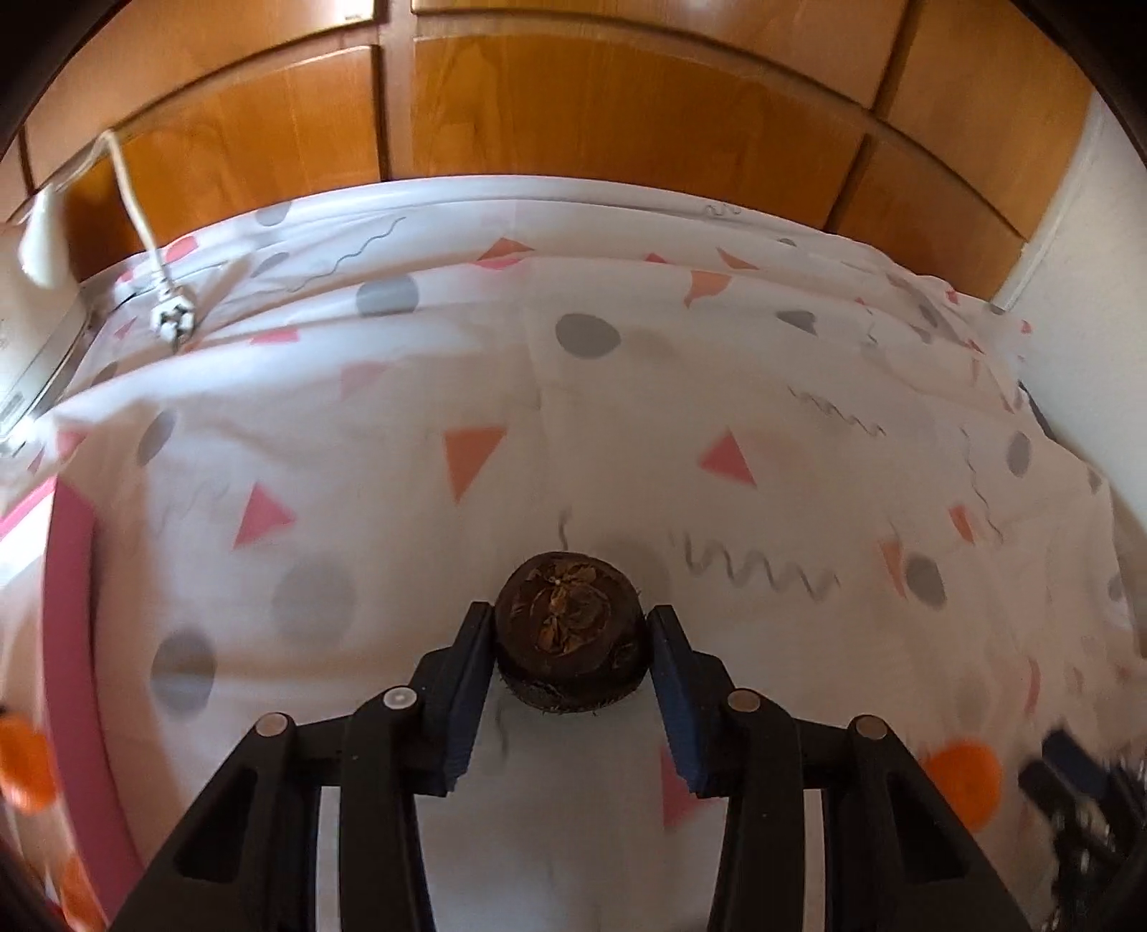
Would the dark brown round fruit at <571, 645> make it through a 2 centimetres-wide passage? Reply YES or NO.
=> NO
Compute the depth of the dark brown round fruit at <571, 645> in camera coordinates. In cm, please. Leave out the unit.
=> 9.6
